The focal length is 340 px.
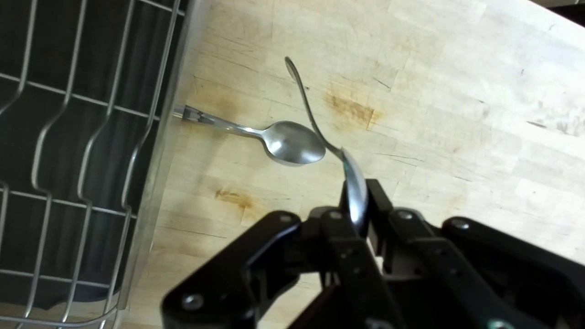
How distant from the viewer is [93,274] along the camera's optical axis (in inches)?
11.82

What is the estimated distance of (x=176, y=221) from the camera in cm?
36.1

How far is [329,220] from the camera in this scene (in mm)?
122

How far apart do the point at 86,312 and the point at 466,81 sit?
45.5 cm

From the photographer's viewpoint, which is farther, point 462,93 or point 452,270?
point 462,93

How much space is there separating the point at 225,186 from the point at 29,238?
0.564 feet

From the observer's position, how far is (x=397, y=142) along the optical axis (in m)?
0.39

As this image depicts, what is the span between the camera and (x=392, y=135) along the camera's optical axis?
38.1 centimetres

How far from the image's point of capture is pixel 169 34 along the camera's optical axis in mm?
261

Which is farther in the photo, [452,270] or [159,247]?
[159,247]

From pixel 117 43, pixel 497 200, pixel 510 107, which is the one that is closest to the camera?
pixel 117 43

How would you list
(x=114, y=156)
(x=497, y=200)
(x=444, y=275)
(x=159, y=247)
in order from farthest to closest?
1. (x=497, y=200)
2. (x=159, y=247)
3. (x=114, y=156)
4. (x=444, y=275)

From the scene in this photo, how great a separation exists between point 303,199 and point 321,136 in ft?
0.26

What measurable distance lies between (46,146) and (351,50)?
0.29m

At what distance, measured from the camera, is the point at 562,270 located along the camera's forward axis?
0.10 meters

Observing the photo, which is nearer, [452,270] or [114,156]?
[452,270]

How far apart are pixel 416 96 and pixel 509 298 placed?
1.001 feet

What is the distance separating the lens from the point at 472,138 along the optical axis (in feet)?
1.32

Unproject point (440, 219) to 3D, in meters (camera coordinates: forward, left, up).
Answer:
(0.426, -0.185, -0.068)

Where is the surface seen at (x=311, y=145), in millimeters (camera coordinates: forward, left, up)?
(343, -16, 20)

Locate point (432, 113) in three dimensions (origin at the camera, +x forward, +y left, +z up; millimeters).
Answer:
(382, -156, 60)

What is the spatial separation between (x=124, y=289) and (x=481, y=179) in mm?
405

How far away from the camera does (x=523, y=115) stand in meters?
0.41
